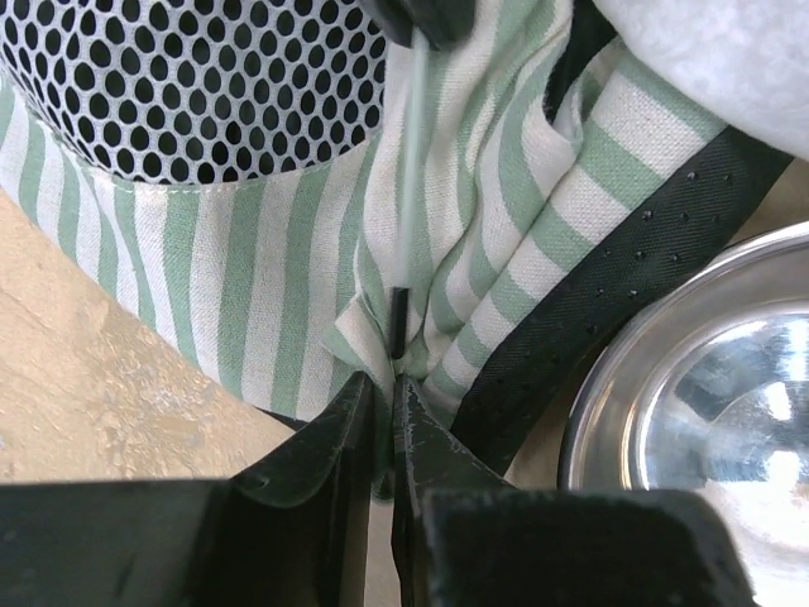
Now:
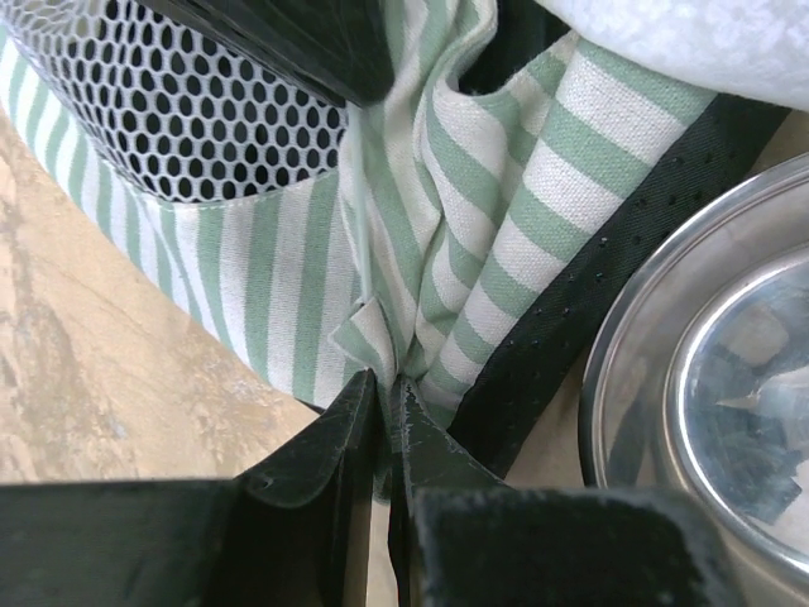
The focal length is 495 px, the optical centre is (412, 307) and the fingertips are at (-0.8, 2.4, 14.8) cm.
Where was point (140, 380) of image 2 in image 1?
[32, 381]
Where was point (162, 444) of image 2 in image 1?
[53, 458]
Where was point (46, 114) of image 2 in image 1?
out of view
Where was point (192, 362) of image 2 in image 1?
[105, 365]
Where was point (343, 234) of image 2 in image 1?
[326, 234]
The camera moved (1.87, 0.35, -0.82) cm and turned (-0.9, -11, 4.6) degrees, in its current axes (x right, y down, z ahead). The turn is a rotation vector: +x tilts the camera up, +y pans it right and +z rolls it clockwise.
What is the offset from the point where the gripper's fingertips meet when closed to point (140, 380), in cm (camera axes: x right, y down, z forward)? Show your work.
Same point in image 1: (32, 381)
Lens distortion: small
Without the rotation = (32, 381) rotated by (0.9, 11, -4.6) degrees = (171, 388)
Disparity in x = 171 − 140 = 31 px
Pixels from centre = 171 − 412 = -241 px
Depth = (focal length × move right − pixels from centre × move ahead) ÷ disparity = (495 × 1.87 − (-241) × (-0.82)) ÷ 31 = (925.65 − 197.62) ÷ 31 = 728.03 ÷ 31 = 23.5 cm
Right of the camera ≈ -13.1 cm
Down from the camera ≈ 3.5 cm
From the fingertips = (right, down, depth) − fingertips = (-13.1, 3.5, 23.5) − (-0.8, 2.4, 14.8) = (-12.3, 1.1, 8.7) cm
Would closing now pinch that exact spot? no
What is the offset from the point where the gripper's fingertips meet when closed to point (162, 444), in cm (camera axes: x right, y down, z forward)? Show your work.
Same point in image 1: (53, 458)
Lens distortion: small
Without the rotation = (53, 458) rotated by (0.9, 11, -4.6) degrees = (194, 456)
Disparity in x = 194 − 162 = 32 px
Pixels from centre = 194 − 412 = -218 px
Depth = (focal length × move right − pixels from centre × move ahead) ÷ disparity = (495 × 1.87 − (-218) × (-0.82)) ÷ 32 = (925.65 − 178.76) ÷ 32 = 746.89 ÷ 32 = 23.3 cm
Right of the camera = (x − centre x) × depth ÷ focal length = (162 − 412) × 23.3 ÷ 495 = -11.8 cm
Down from the camera = (y − centre y) × depth ÷ focal length = (444 − 307) × 23.3 ÷ 495 = 6.4 cm
From the fingertips = (right, down, depth) − fingertips = (-11.8, 6.4, 23.3) − (-0.8, 2.4, 14.8) = (-11.0, 4.0, 8.5) cm
Would closing now pinch that exact spot? no
